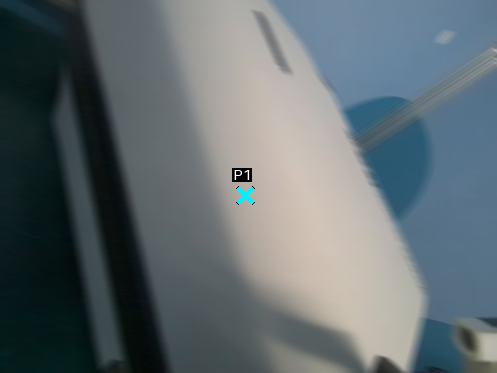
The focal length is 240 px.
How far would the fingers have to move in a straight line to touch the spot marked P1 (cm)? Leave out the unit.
5.9
